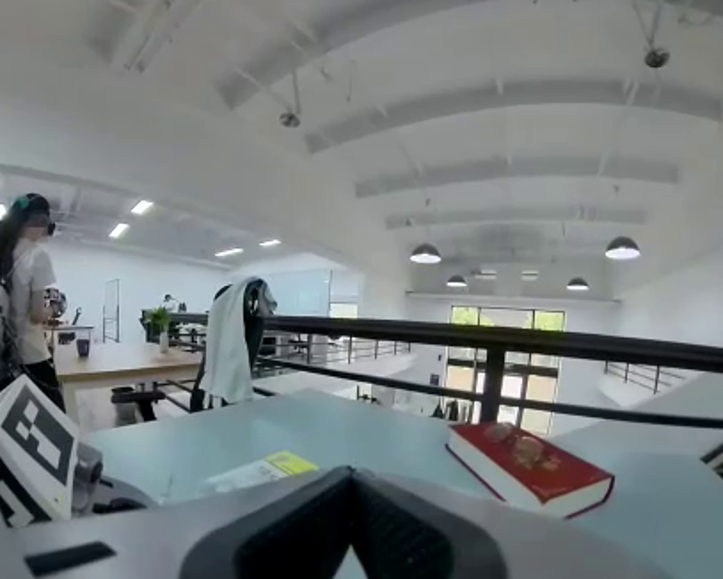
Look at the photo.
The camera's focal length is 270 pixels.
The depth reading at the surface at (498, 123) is 3.17m.
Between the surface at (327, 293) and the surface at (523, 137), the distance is 4.40m.
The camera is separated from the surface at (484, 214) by 5.07m.
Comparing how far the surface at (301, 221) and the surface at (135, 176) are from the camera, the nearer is the surface at (135, 176).
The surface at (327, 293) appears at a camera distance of 5.66m.
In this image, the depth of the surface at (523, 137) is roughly 3.32m.
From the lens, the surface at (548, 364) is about 5.67m away.
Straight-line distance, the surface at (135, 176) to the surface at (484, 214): 5.46m.
